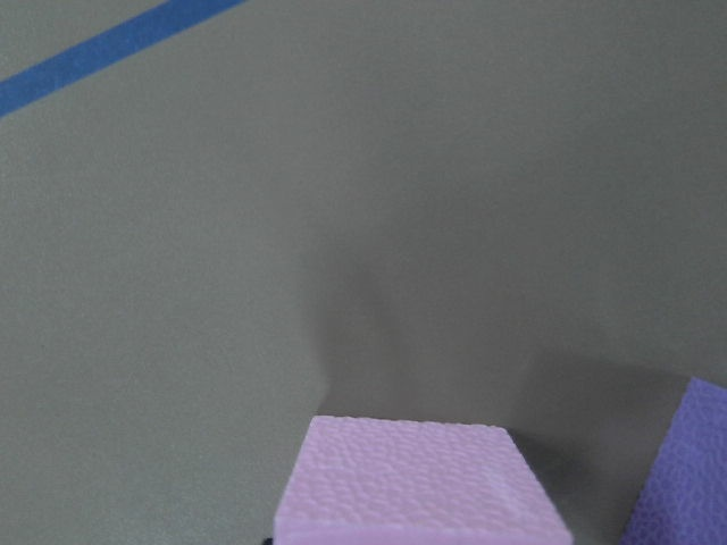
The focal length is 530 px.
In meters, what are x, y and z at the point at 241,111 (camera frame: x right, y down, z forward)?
(-0.038, -0.050, 0.163)

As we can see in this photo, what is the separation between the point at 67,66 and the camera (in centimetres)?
16.5

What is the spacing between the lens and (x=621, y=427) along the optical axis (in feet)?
0.54

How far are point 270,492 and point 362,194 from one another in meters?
0.10

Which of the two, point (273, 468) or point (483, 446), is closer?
point (483, 446)

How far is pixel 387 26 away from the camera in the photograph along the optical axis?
0.16 metres

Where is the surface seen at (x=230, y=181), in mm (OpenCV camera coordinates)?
(-42, -29, 165)

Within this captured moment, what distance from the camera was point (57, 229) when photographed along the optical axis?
0.554ft

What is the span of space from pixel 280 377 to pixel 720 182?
0.484 feet

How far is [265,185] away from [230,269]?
0.03 m

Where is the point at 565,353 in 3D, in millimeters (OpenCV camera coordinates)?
(63, 25, 164)

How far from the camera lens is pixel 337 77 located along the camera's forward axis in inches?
6.33

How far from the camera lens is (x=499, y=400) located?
16.6 cm

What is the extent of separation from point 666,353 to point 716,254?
0.110 feet

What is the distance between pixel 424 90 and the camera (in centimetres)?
16.0

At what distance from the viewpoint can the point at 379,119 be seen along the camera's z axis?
161 mm

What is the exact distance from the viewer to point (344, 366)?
167mm

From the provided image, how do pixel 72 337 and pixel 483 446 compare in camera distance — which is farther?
pixel 72 337

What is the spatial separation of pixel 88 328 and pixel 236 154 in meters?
0.07

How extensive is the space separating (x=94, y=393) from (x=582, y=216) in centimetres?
16.5
